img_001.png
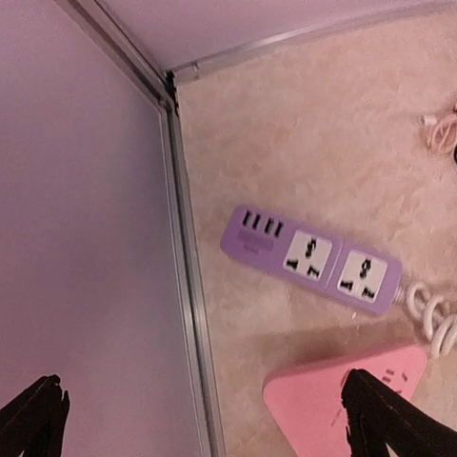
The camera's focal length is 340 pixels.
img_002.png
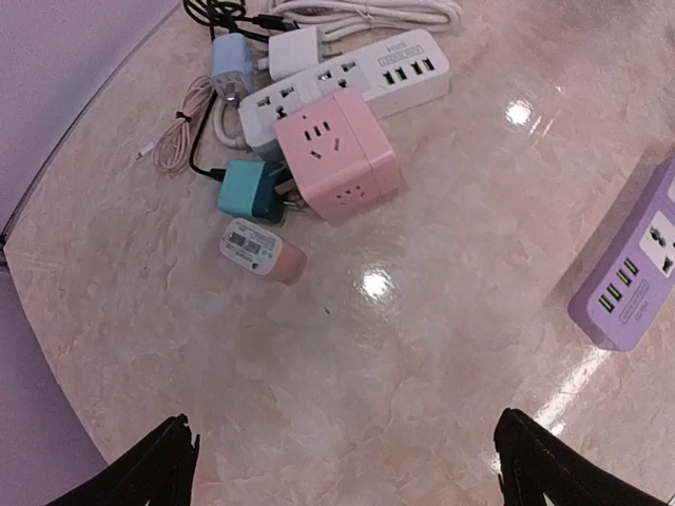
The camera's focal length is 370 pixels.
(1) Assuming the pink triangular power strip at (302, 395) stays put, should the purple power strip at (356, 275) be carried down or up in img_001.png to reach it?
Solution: down
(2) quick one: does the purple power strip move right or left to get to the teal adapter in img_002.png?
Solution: left
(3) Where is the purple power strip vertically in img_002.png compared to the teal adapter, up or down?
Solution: down
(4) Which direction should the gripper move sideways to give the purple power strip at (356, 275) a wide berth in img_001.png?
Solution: left
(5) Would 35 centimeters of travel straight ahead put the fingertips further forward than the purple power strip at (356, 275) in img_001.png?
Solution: yep
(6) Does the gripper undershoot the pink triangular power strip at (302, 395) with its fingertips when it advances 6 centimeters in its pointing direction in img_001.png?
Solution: yep
